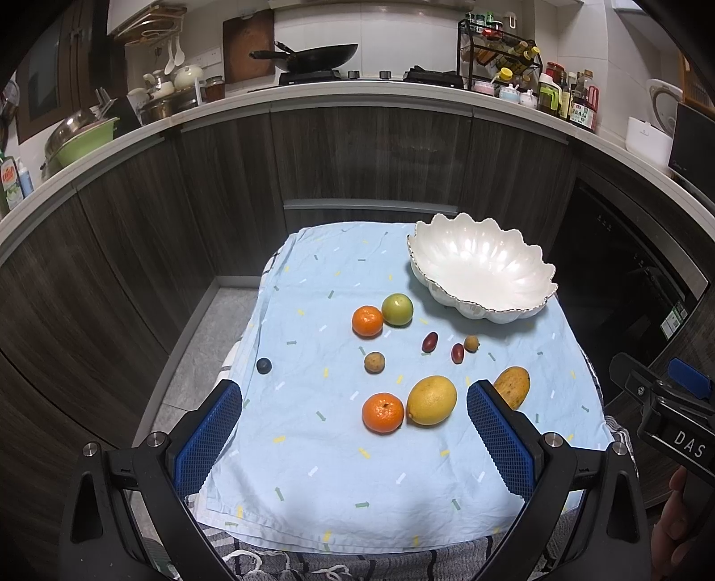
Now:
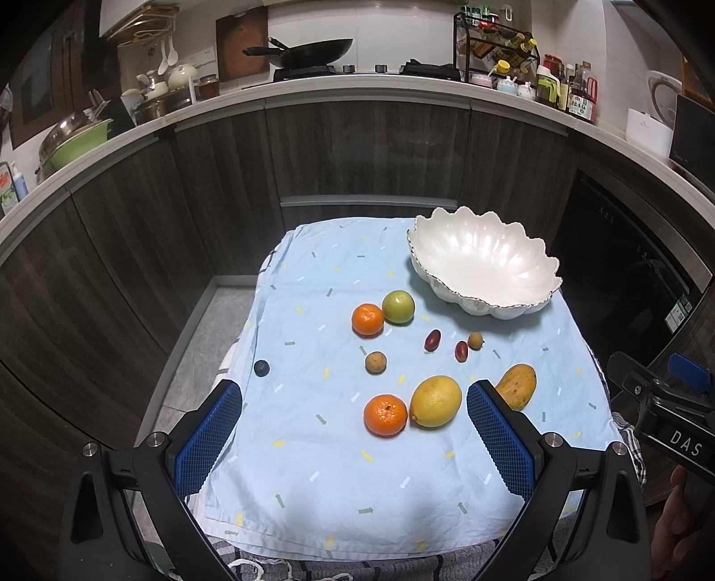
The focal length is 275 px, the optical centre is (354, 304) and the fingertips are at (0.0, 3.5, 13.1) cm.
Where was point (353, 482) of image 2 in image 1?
[351, 477]
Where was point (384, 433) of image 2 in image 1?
[381, 430]
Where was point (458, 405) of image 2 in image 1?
[453, 405]
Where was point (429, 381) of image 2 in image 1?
[426, 381]
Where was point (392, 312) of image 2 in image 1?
[391, 314]
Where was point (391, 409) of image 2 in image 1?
[388, 407]
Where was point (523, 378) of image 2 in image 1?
[517, 380]
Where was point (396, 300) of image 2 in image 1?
[395, 303]
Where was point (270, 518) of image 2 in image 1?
[269, 511]
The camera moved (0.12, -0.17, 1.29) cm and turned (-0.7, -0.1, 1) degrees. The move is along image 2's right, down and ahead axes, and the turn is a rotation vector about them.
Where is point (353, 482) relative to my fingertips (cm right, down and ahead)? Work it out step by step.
In image 1: (351, 477)
Lens distortion: too large to triangulate
Depth ≈ 24.4 cm
Right of the camera ≈ -0.1 cm
Down from the camera ≈ 18.5 cm
Offset = (right, down, depth) − fingertips = (-0.1, 18.5, 24.4) − (0.0, 3.5, 13.1) = (-0.1, 15.0, 11.3) cm
Between the fingers? no
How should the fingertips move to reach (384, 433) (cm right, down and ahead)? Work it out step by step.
In image 1: (381, 430)
Lens distortion: small
With the camera's turn undone = (381, 430) rotated by (0.7, 0.1, -1) degrees = (383, 425)
Disparity in y = 425 − 433 = -8 px, too small to triangulate
Depth ≈ 26.6 cm
Right of the camera ≈ 3.2 cm
Down from the camera ≈ 13.6 cm
Offset = (right, down, depth) − fingertips = (3.2, 13.6, 26.6) − (0.0, 3.5, 13.1) = (3.2, 10.1, 13.5) cm
Between the fingers? no
